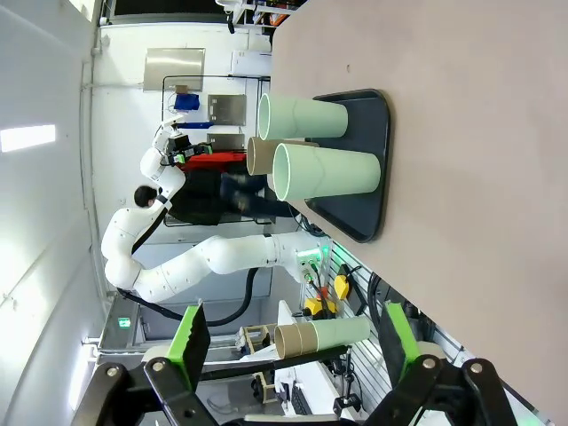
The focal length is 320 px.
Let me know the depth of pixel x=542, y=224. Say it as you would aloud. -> Twenty-four centimetres
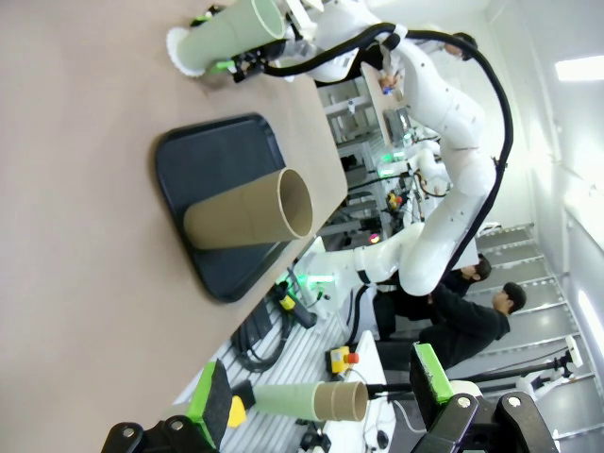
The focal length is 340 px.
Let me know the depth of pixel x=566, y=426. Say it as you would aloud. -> Two hundred sixteen centimetres
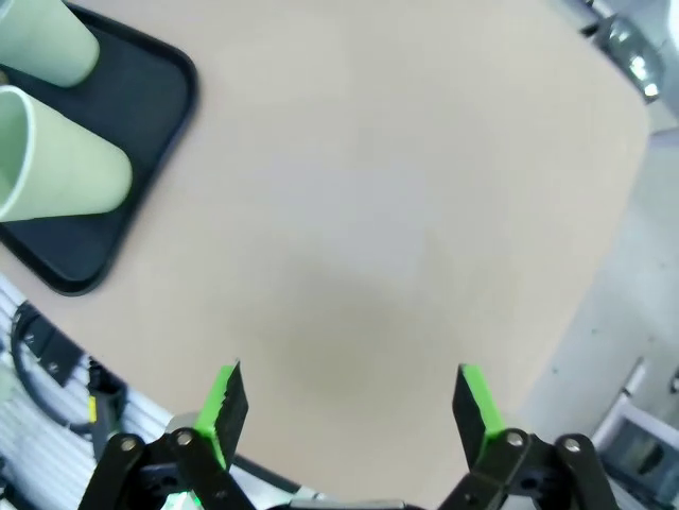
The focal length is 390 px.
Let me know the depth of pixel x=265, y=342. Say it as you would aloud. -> Thirty-four centimetres
